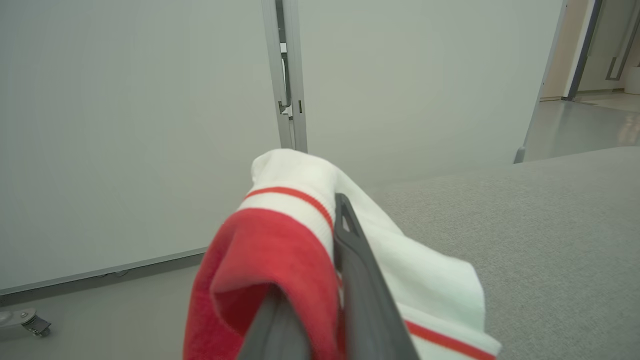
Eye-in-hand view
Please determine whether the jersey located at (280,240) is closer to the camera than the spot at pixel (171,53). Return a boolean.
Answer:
True
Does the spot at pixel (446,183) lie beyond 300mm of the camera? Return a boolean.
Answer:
True
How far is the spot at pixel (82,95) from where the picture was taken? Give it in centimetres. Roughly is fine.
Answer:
About 54cm.
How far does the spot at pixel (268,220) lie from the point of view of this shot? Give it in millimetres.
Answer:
About 72mm.
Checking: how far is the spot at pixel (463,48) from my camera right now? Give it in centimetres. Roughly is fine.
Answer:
About 76cm.
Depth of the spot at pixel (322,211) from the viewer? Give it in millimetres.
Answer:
About 84mm.
